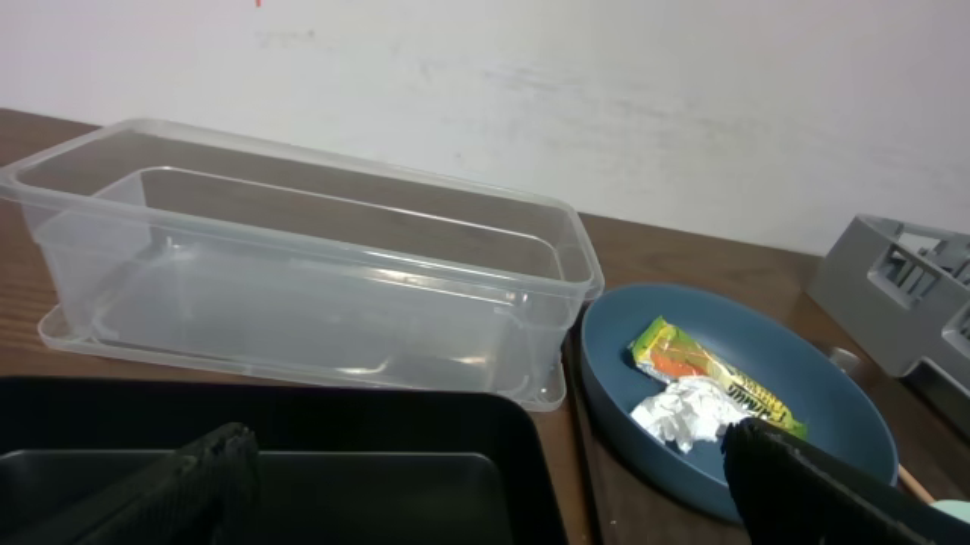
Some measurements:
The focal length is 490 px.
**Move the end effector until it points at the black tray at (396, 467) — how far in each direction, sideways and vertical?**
Go 0.050 m to the left and 0.140 m down.

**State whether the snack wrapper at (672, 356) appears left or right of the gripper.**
Right for the snack wrapper at (672, 356).

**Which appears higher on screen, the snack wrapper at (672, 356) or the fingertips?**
The snack wrapper at (672, 356) is higher in the photo.

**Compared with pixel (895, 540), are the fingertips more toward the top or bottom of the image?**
The fingertips are closer to the top edge than pixel (895, 540).

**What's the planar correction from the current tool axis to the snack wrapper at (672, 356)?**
The in-plane displacement from the gripper axis to the snack wrapper at (672, 356) amounts to 0.138 m to the right and 0.146 m down.

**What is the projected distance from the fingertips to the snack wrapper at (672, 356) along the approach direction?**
Close to 0.233 m.

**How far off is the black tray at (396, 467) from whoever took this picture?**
The depth is 0.267 m.

